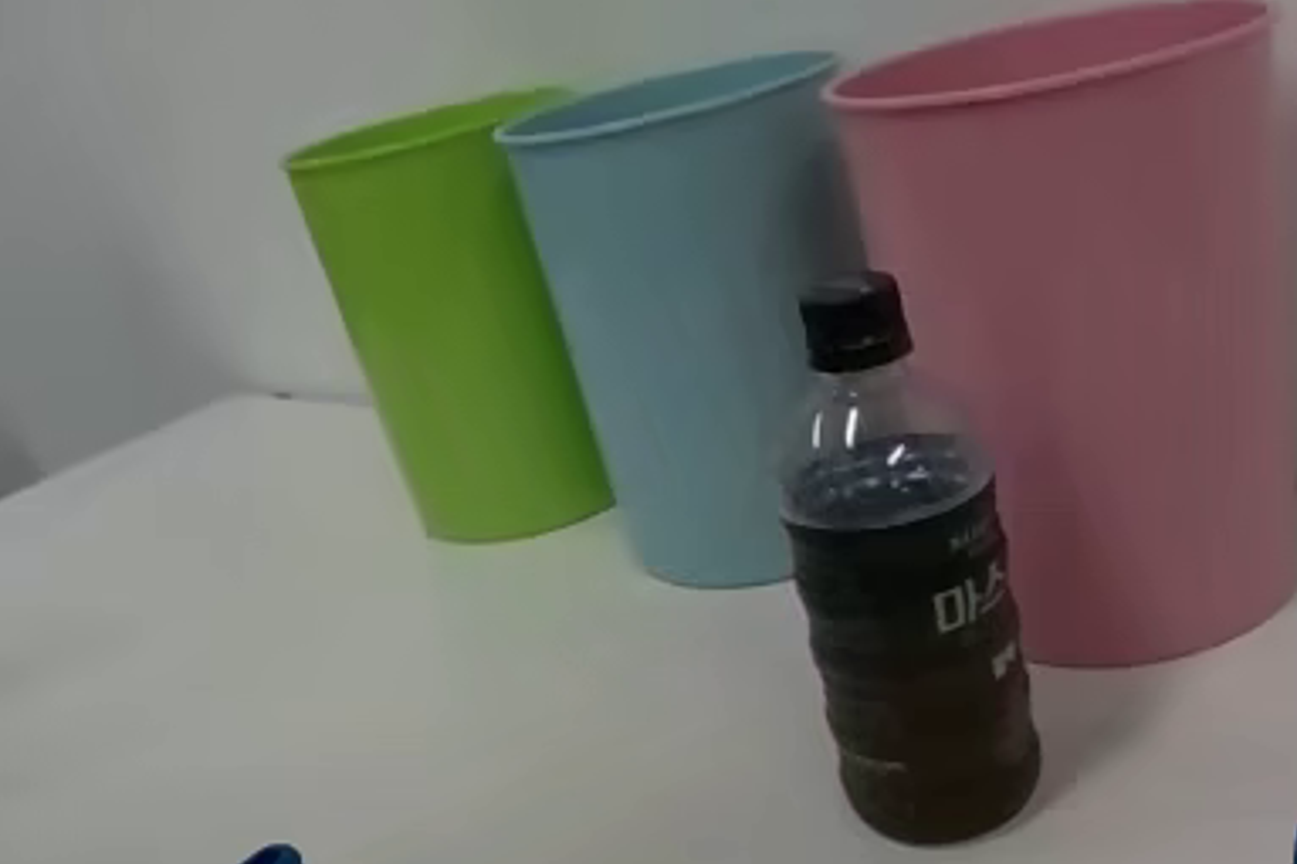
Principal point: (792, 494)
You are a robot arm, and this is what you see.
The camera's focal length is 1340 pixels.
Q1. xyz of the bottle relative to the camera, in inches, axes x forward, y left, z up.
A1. [15.3, -1.1, -0.4]

